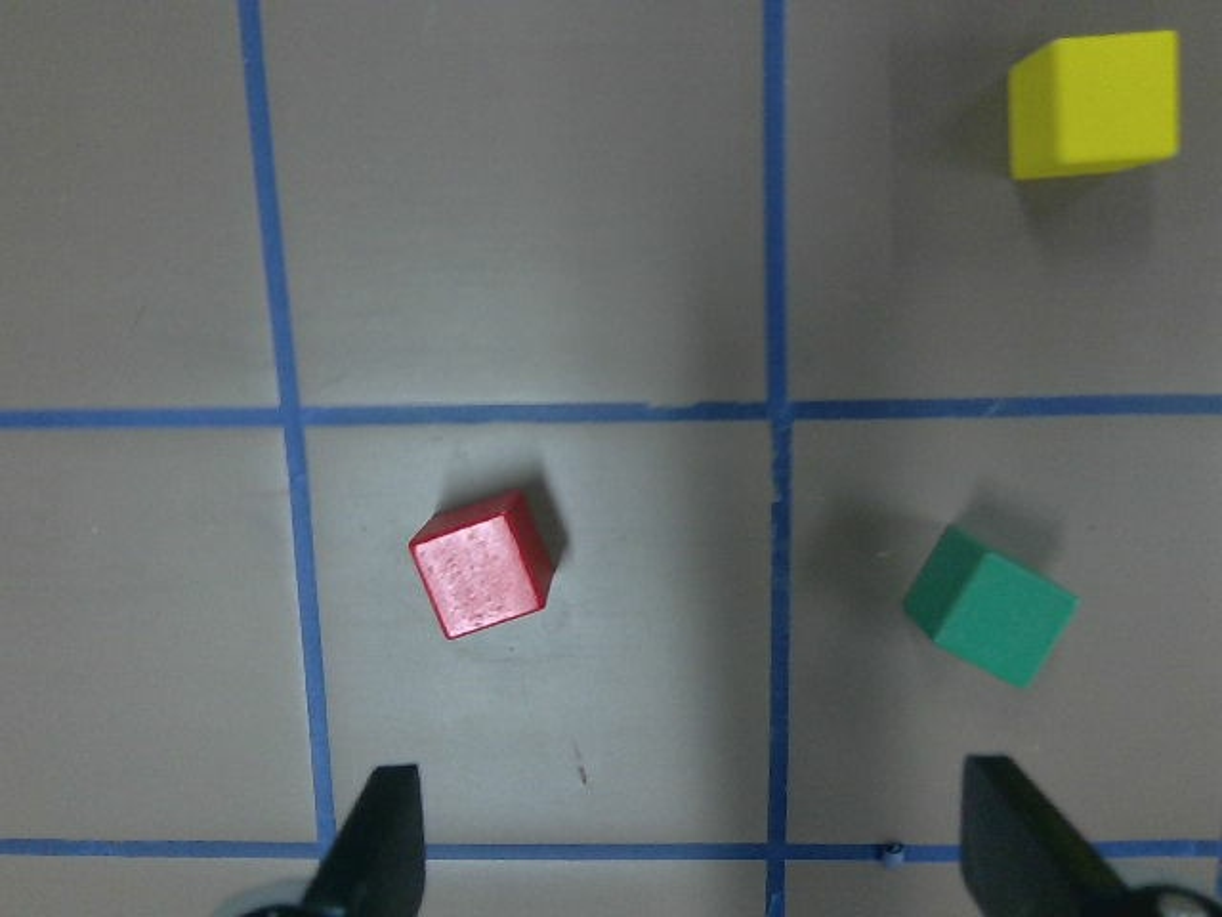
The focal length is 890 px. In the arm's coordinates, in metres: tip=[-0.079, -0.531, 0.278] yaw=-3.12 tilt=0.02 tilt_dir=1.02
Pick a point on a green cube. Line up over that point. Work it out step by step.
Green cube: at (986, 610)
Spot straight below the gripper: (652, 501)
Offset right in the picture ≈ 0.147 m
Offset up in the picture ≈ -0.043 m
Picture right, in the arm's axes = (cos(yaw), sin(yaw)) = (cos(-3.12), sin(-3.12)) = (-1.000, -0.022)
Picture up, in the arm's axes = (-sin(yaw), cos(yaw)) = (0.022, -1.000)
Move = offset right × picture right + offset up × picture up = 0.147 × (-1.000, -0.022) + (-0.043) × (0.022, -1.000) = (-0.148, 0.040) m
Target = tip + move = (-0.079, -0.531) + (-0.148, 0.040) = (-0.227, -0.491) m
Length of the move = √((-0.148)² + 0.040²) = 0.153 m
Already lined up (within 0.02 m)? 0.153 ≥ 0.02, so no
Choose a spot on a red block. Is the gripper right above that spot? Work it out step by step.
Red block: at (482, 558)
Spot straight below the gripper: (652, 501)
Offset right in the picture ≈ -0.078 m
Offset up in the picture ≈ -0.015 m
Picture right, in the arm's axes = (cos(yaw), sin(yaw)) = (cos(-3.12), sin(-3.12)) = (-1.000, -0.022)
Picture up, in the arm's axes = (-sin(yaw), cos(yaw)) = (0.022, -1.000)
Move = offset right × picture right + offset up × picture up = -0.078 × (-1.000, -0.022) + (-0.015) × (0.022, -1.000) = (0.078, 0.017) m
Target = tip + move = (-0.079, -0.531) + (0.078, 0.017) = (-0.001, -0.514) m
Length of the move = √(0.078² + 0.017²) = 0.080 m
Lined up (within 0.02 m)? 0.080 ≥ 0.02, so no
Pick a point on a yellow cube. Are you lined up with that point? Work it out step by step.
Yellow cube: at (1093, 96)
Spot straight below the gripper: (652, 501)
Offset right in the picture ≈ 0.182 m
Offset up in the picture ≈ 0.174 m
Picture right, in the arm's axes = (cos(yaw), sin(yaw)) = (cos(-3.12), sin(-3.12)) = (-1.000, -0.022)
Picture up, in the arm's axes = (-sin(yaw), cos(yaw)) = (0.022, -1.000)
Move = offset right × picture right + offset up × picture up = 0.182 × (-1.000, -0.022) + 0.174 × (0.022, -1.000) = (-0.178, -0.178) m
Target = tip + move = (-0.079, -0.531) + (-0.178, -0.178) = (-0.257, -0.709) m
Length of the move = √((-0.178)² + (-0.178)²) = 0.252 m
Lined up (within 0.02 m)? 0.252 ≥ 0.02, so no
